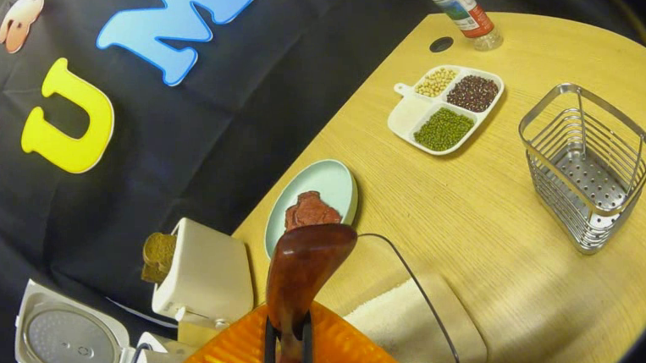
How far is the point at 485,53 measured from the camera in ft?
1.12

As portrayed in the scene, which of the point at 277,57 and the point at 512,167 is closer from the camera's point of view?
the point at 512,167

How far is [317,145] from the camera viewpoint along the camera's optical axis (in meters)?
0.63

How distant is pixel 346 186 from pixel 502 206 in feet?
0.82

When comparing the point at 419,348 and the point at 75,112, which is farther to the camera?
the point at 75,112

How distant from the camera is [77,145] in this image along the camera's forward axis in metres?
0.52

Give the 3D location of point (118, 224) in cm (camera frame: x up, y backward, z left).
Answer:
(-14.6, -64.9, 60.9)

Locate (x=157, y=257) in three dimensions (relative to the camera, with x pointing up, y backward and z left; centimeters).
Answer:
(-14.7, -38.4, 27.6)

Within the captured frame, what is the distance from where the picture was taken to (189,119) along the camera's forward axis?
604 mm

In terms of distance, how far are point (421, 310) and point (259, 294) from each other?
31.4cm

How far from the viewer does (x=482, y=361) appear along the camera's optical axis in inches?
6.05

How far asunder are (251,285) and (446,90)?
0.49m

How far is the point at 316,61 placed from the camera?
0.63 m

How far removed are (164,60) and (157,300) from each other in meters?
0.60

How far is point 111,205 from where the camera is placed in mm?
619

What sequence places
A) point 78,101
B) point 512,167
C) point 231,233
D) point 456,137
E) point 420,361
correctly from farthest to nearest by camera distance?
1. point 231,233
2. point 78,101
3. point 456,137
4. point 512,167
5. point 420,361

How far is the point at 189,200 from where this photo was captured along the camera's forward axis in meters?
0.70

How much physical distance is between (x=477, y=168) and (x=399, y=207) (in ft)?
0.38

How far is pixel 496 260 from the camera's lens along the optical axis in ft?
0.70

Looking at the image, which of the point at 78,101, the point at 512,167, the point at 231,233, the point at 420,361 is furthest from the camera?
the point at 231,233

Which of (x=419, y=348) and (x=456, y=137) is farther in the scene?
(x=456, y=137)

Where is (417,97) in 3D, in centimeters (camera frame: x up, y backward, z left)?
(15.4, -41.2, -15.8)

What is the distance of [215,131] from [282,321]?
62.5 centimetres
